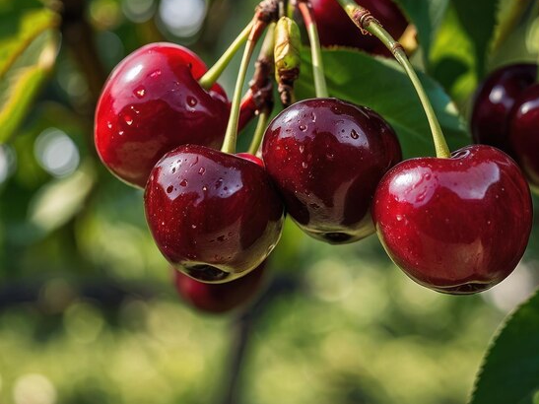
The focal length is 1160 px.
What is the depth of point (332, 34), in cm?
23.3
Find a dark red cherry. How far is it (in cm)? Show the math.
Pixel: (455, 218)
Edge pixels: (376, 224), (530, 214)
Size in the image = √((530 - 376)² + (224 - 214)²) = 154 px
True size ≈ 2.4 cm
Distance from the camera = focal length × true size / size in the image = 1160 × 2.4 / 154 = 18.1 cm
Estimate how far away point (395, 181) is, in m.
0.180
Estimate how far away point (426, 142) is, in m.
0.217
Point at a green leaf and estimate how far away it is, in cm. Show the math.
Pixel: (386, 97)
Edge pixels: (303, 53), (467, 138)
Size in the image = √((467 - 303)² + (138 - 53)²) = 185 px
True size ≈ 3.5 cm
Distance from the camera = focal length × true size / size in the image = 1160 × 3.5 / 185 = 21.9 cm
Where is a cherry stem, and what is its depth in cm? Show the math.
Pixel: (238, 88)
Edge pixels: (226, 152), (257, 18)
Size in the image = √((257 - 226)² + (152 - 18)²) = 138 px
True size ≈ 2.3 cm
Distance from the camera = focal length × true size / size in the image = 1160 × 2.3 / 138 = 19.3 cm
